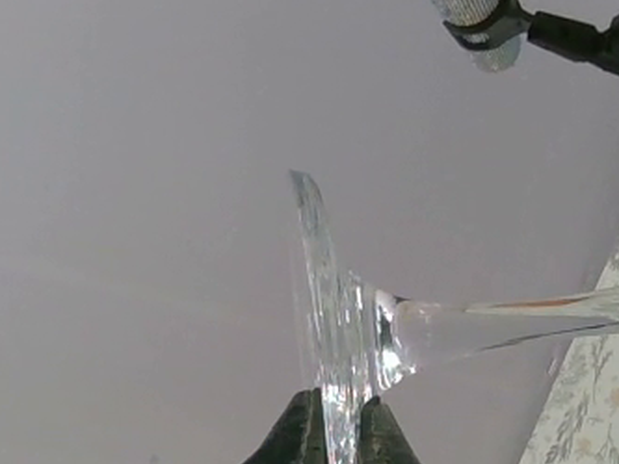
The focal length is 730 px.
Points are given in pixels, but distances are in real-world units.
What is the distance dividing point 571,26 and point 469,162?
0.218 metres

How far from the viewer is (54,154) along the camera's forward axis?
25.68 inches

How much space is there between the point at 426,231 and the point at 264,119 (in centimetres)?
17.6

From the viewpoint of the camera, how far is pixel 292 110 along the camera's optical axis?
2.135ft

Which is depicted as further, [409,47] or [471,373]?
[471,373]

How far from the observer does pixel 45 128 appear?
64.7 cm

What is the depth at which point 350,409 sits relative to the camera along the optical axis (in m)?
0.129

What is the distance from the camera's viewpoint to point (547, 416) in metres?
0.689

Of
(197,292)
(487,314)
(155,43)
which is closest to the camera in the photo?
(487,314)

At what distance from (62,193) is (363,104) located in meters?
0.275

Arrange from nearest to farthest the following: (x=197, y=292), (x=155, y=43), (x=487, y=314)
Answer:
(x=487, y=314) < (x=155, y=43) < (x=197, y=292)

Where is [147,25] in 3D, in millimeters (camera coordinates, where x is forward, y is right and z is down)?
(632, -132, -169)

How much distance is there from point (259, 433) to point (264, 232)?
0.205 metres

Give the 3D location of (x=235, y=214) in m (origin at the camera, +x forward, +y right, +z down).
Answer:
(0.669, -0.066, -0.015)

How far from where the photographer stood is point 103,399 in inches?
27.76

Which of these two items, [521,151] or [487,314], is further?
[521,151]

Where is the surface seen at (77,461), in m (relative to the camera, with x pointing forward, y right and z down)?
(0.718, -0.232, 0.229)

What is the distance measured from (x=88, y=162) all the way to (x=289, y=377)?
26.9cm

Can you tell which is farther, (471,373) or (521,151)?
(471,373)

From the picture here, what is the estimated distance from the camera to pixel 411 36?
63.9 centimetres

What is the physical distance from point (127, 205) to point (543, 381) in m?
0.435

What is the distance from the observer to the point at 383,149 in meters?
0.659

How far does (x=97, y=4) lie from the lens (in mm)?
626
